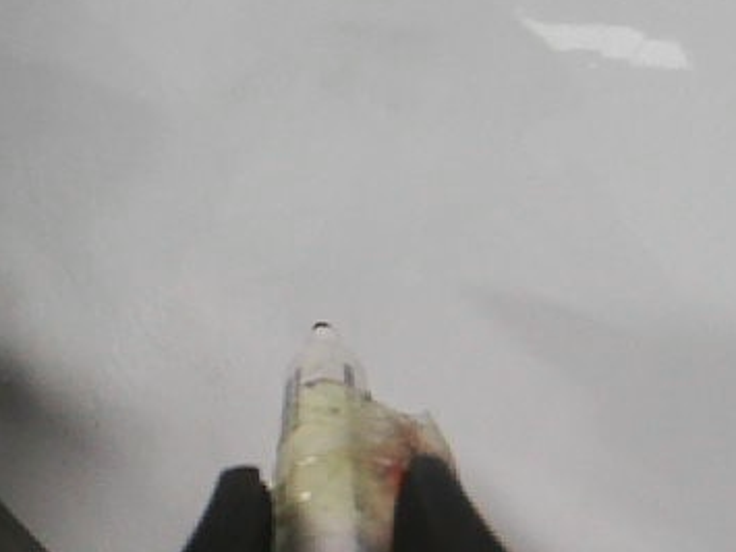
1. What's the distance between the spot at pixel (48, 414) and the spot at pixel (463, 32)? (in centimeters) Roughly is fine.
about 26 centimeters
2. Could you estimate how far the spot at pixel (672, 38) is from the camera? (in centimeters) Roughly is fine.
about 21 centimeters
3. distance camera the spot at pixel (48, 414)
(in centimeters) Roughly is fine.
about 42 centimeters
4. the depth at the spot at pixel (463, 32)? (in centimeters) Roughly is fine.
about 25 centimeters
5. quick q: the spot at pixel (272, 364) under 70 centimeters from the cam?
yep
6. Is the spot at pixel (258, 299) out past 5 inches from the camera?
yep
